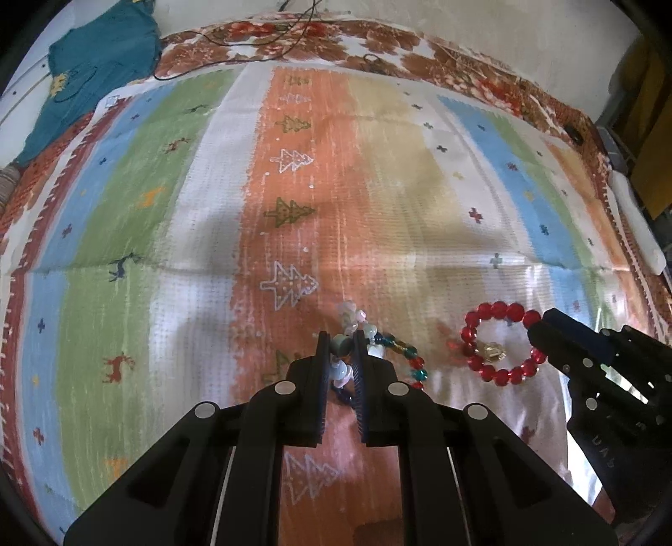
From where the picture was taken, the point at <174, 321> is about 15.3cm away.
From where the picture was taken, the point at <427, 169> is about 26.4cm away.
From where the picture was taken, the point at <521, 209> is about 27.2cm away.
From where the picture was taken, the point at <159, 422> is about 12.0cm away.
